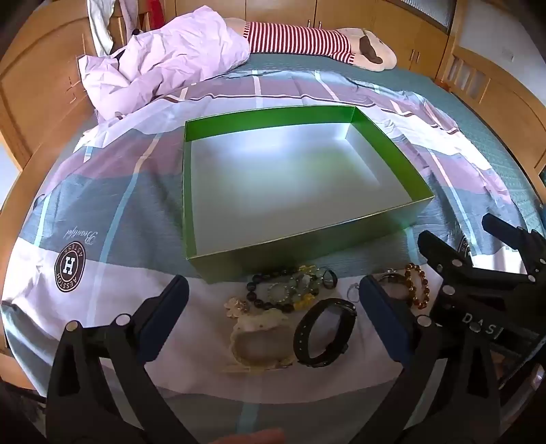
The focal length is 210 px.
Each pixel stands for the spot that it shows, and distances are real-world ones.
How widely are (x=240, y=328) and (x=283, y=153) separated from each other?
25.3 centimetres

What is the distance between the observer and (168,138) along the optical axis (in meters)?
0.339

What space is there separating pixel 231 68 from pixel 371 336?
754 millimetres

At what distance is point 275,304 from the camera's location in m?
0.198

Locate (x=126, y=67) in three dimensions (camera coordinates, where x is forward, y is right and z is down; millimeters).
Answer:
(360, -411, -421)

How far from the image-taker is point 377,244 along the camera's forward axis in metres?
0.238

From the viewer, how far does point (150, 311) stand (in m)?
0.074

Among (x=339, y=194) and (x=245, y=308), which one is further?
(x=339, y=194)

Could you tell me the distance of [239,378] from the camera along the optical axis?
0.153 metres

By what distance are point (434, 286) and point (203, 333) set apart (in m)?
0.284

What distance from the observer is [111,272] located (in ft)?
0.650

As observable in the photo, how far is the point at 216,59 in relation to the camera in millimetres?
480

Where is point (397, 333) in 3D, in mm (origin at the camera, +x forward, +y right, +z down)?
(62, 48, 45)

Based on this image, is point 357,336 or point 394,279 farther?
point 394,279

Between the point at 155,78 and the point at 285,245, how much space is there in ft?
1.755

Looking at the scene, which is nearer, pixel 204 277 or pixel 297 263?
pixel 204 277

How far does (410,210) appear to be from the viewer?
7.90 inches

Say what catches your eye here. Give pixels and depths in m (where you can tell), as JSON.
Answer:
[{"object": "amber bead bracelet", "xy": [417, 286]}, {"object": "black band", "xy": [322, 337]}, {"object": "crumpled lilac quilt", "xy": [164, 64], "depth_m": 0.413}, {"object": "empty green box", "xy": [383, 139], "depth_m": 0.262}, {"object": "red striped shirt", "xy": [306, 42], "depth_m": 0.703}, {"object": "pale bracelet", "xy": [259, 344]}]
